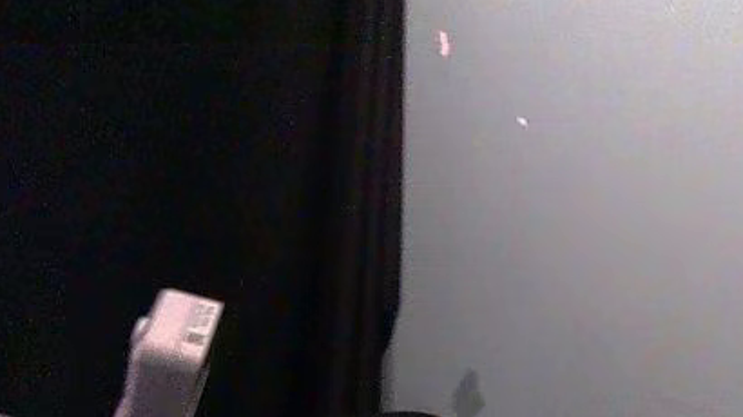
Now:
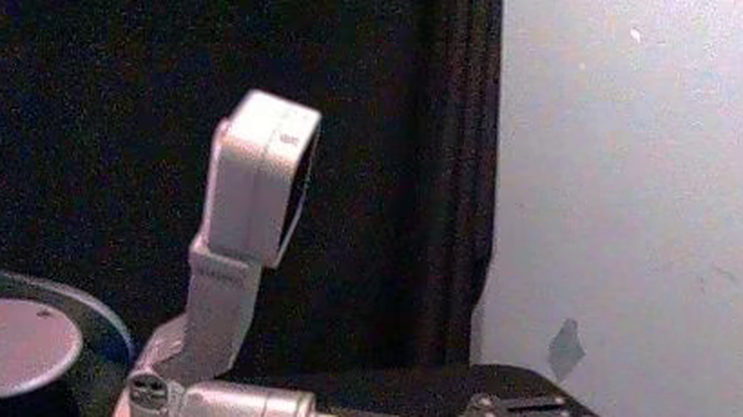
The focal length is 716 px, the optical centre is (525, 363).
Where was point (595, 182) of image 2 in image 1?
[492, 247]
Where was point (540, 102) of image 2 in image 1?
[442, 167]
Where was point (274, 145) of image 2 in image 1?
[182, 347]
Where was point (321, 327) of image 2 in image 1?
[236, 377]
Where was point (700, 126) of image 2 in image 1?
[580, 209]
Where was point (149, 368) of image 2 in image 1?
out of view
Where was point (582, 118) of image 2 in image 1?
[480, 188]
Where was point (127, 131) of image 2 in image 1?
[35, 197]
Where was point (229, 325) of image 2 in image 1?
out of view
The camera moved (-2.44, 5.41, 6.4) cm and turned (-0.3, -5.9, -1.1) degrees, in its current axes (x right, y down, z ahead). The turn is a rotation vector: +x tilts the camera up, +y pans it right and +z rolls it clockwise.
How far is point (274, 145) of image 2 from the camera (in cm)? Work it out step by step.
Same point in image 1: (182, 347)
Lens distortion: small
Corrected for the turn = (182, 347) rotated by (0.3, 5.9, 1.1) degrees = (269, 338)
Shift in y = 338 − 145 = 193 px
Pixels from centre = 338 − 363 = -25 px
Depth = (focal length × move down − pixels from centre × move ahead) ÷ shift = (716 × 5.41 − (-25) × 6.4) ÷ 193 = (3873.56 − (-160)) ÷ 193 = 4033.56 ÷ 193 = 20.9 cm
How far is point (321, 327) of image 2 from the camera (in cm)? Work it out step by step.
Same point in image 1: (236, 377)
Lens distortion: small
Corrected for the turn = (236, 377) rotated by (0.3, 5.9, 1.1) degrees = (318, 368)
Shift in y = 368 − 327 = 41 px
Pixels from centre = 368 − 363 = 5 px
Depth = (focal length × move down − pixels from centre × move ahead) ÷ shift = (716 × 5.41 − 5 × 6.4) ÷ 41 = (3873.56 − 32) ÷ 41 = 3841.56 ÷ 41 = 93.7 cm
